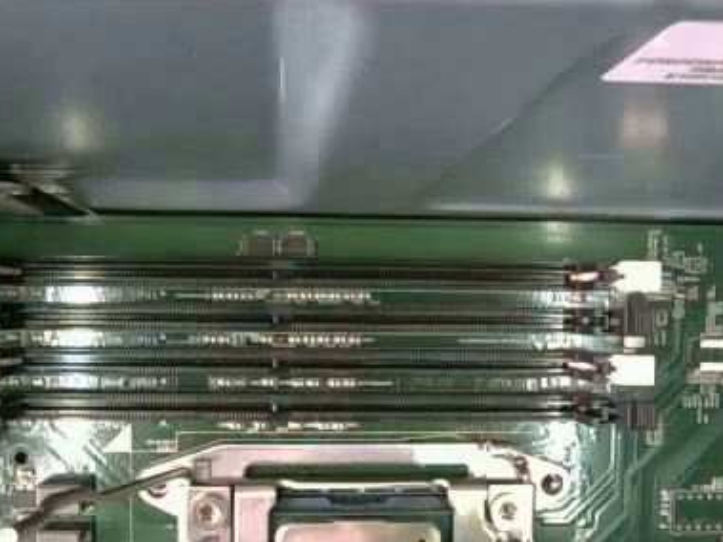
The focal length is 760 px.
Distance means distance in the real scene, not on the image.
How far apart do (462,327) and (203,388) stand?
63 millimetres

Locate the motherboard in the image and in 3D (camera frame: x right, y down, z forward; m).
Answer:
(662,449), at (0.074, 0.044, 0.187)

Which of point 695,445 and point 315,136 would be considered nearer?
point 315,136

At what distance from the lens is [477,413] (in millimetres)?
180

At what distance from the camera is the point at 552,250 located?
0.18 meters

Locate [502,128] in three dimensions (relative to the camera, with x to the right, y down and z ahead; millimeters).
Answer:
(19, -19, 105)

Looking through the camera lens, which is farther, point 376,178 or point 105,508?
point 105,508

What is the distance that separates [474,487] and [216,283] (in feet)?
0.25

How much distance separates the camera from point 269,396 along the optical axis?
0.18 meters

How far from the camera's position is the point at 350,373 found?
178 millimetres

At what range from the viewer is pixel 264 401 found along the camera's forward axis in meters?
0.18

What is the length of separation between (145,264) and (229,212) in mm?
23

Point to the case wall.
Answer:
[283, 86]

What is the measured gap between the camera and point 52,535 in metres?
0.16

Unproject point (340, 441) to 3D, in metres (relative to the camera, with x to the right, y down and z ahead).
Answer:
(-0.005, 0.041, 0.177)

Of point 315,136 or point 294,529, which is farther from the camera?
point 294,529

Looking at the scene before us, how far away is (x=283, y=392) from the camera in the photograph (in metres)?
0.18

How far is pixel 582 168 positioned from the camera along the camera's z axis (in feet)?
0.43

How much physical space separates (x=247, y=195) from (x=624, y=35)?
0.11 metres
